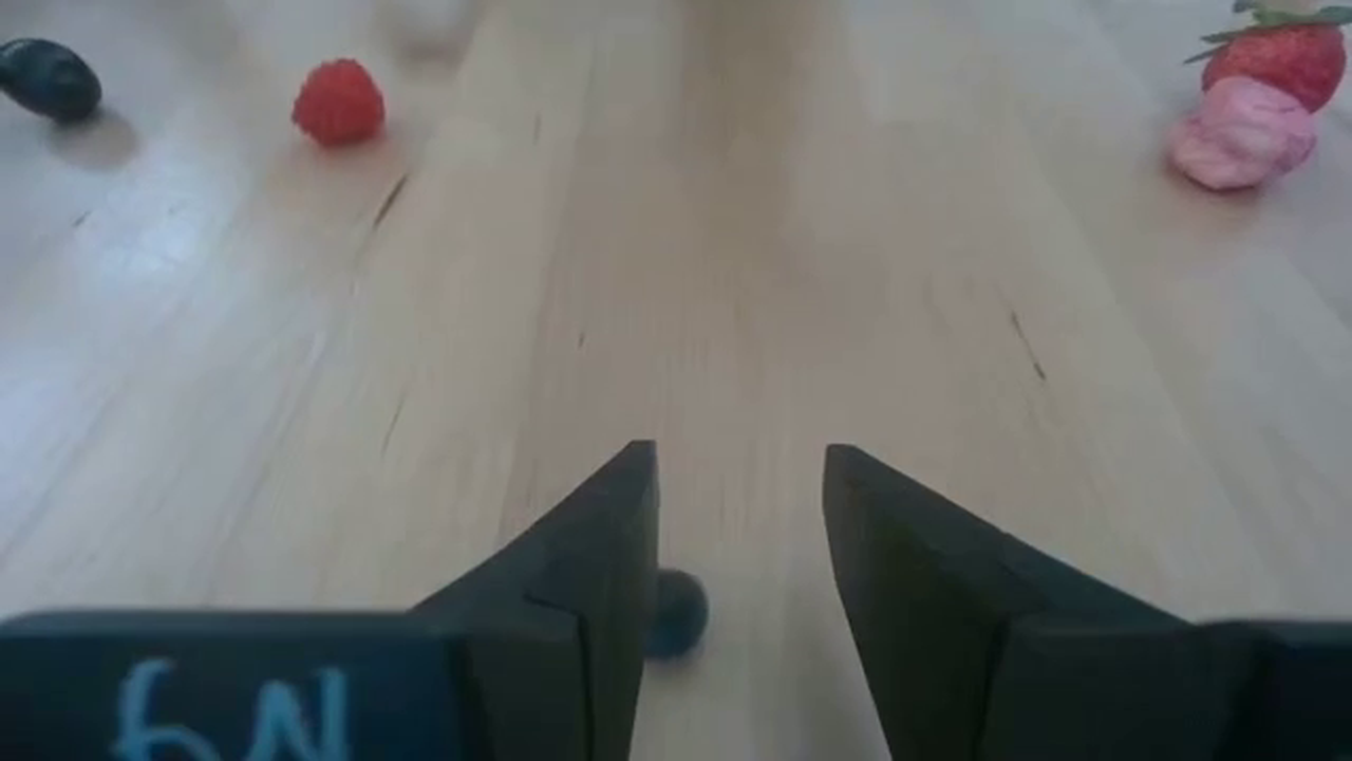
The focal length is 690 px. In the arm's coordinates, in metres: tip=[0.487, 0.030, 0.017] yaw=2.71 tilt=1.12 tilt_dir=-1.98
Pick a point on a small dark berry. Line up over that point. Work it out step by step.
Small dark berry: pixel (677, 614)
Spot straight below the gripper: (735, 564)
Offset right in the image ≈ -0.011 m
Offset up in the image ≈ -0.010 m
Image right, in the arm's axes = (cos(yaw), sin(yaw)) = (cos(2.71), sin(2.71)) = (-0.908, 0.418)
Image up, in the arm's axes = (-sin(yaw), cos(yaw)) = (-0.418, -0.908)
Move = offset right * image right + offset up * image up = -0.011 * (-0.908, 0.418) + (-0.010) * (-0.418, -0.908) = (0.014, 0.004) m
New position = tip + move = (0.487, 0.030) + (0.014, 0.004) = (0.501, 0.034) m
Length of the move = sqrt(0.014^2 + 0.004^2) = 0.015 m
Lined up already (within 0.02 m)? 0.015 < 0.02, so yes
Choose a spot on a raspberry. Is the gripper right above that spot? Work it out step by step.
Raspberry: pixel (336, 100)
Spot straight below the gripper: (735, 564)
Offset right in the image ≈ -0.116 m
Offset up in the image ≈ 0.144 m
Image right, in the arm's axes = (cos(yaw), sin(yaw)) = (cos(2.71), sin(2.71)) = (-0.908, 0.418)
Image up, in the arm's axes = (-sin(yaw), cos(yaw)) = (-0.418, -0.908)
Move = offset right * image right + offset up * image up = -0.116 * (-0.908, 0.418) + 0.144 * (-0.418, -0.908) = (0.045, -0.179) m
New position = tip + move = (0.487, 0.030) + (0.045, -0.179) = (0.532, -0.149) m
Length of the move = sqrt(0.045^2 + (-0.179)^2) = 0.185 m
Lined up (within 0.02 m)? 0.185 >= 0.02, so no
